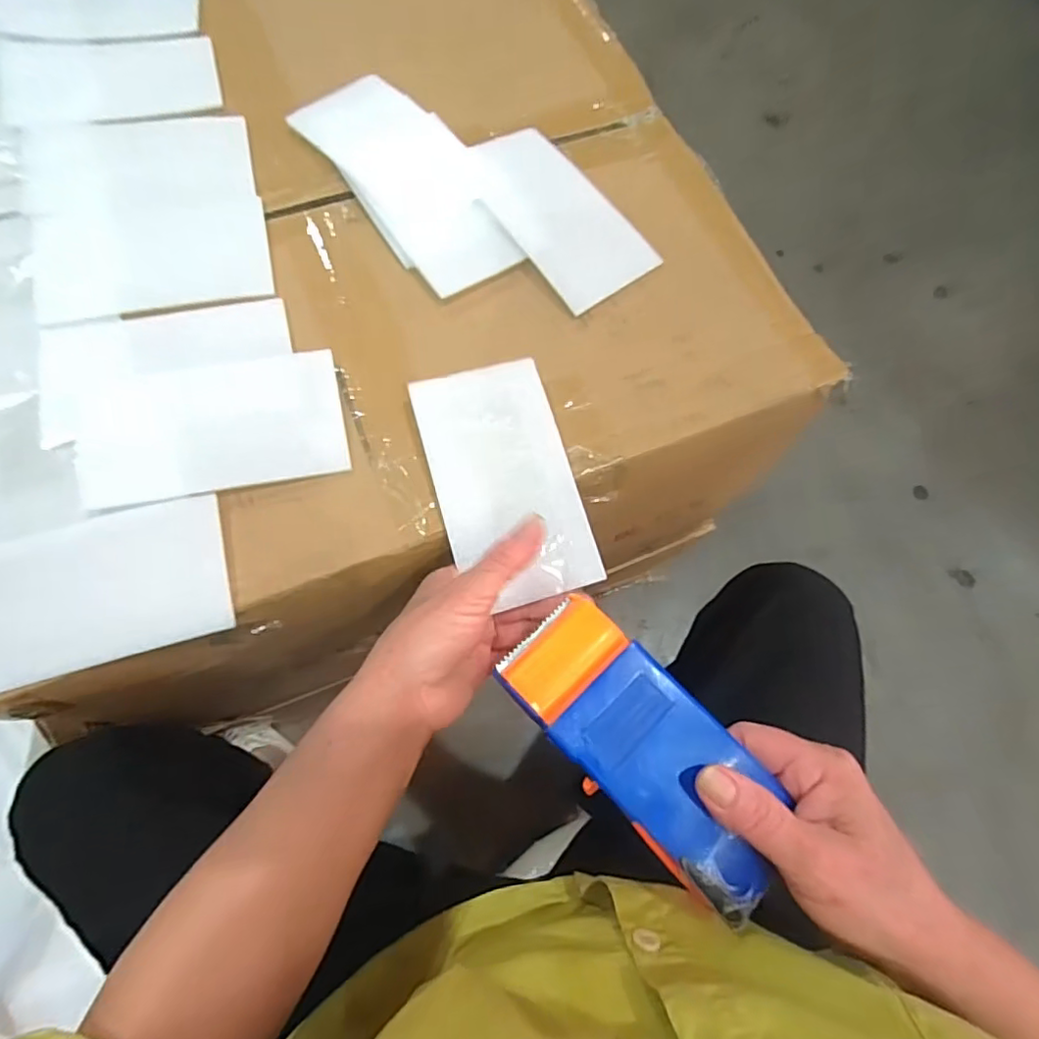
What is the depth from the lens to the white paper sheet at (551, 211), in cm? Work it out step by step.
Edge pixels: (498, 137), (621, 290)
True span across the view: about 13.5 cm
Span in the image = sqrt((621 - 498)^2 + (290 - 137)^2) = 196 px
Focal length: about 600 px
Depth = focal length * true span / span in the image = 600 * 13.5 / 196 = 41.3 cm
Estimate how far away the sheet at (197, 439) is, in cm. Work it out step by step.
Edge pixels: (75, 450), (342, 407)
True span across the view: about 16.0 cm
Span in the image = sqrt((342 - 75)^2 + (450 - 407)^2) = 270 px
Depth = focal length * true span / span in the image = 600 * 16.0 / 270 = 35.6 cm
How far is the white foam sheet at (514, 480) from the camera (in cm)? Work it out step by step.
Edge pixels: (472, 370), (540, 601)
True span across the view: about 14.0 cm
Span in the image = sqrt((540 - 472)^2 + (601 - 370)^2) = 241 px
Depth = focal length * true span / span in the image = 600 * 14.0 / 241 = 34.9 cm
